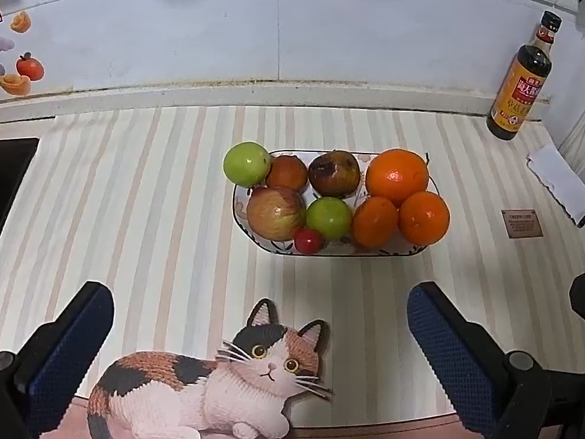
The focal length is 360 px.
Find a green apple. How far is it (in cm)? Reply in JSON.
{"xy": [246, 162], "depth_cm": 42.7}
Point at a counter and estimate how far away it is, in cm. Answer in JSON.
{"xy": [151, 203], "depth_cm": 48.9}
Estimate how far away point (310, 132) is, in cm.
55.4
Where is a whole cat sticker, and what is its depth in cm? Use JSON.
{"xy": [209, 384], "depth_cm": 34.5}
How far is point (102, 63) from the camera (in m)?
0.54
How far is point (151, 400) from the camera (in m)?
0.33
